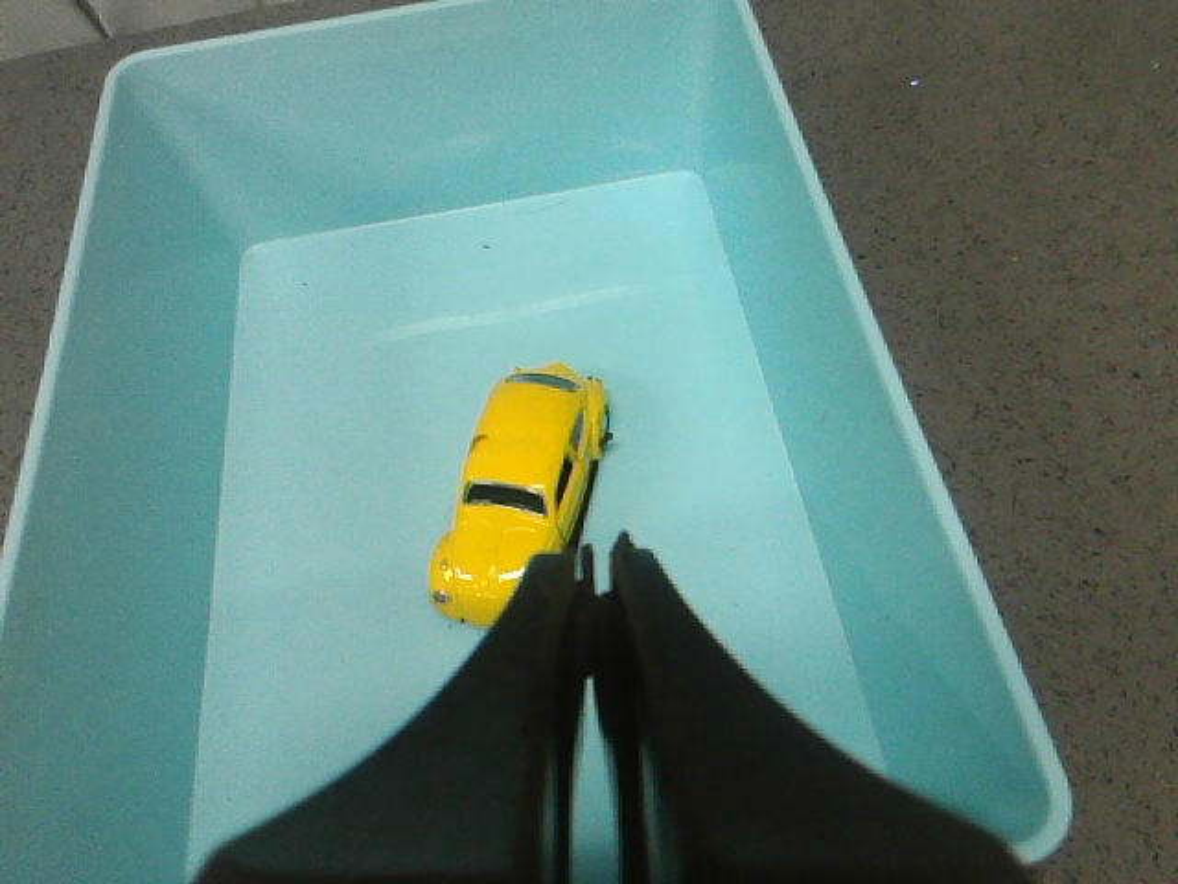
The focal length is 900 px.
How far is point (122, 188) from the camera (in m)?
0.323
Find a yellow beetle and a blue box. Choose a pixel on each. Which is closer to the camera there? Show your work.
Yellow beetle: pixel (542, 433), depth ≈ 30.9 cm
Blue box: pixel (345, 220), depth ≈ 42.0 cm
Comparison: 30.9 < 42.0
Closer: yellow beetle
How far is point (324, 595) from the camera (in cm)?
32.7
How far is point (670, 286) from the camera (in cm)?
39.1
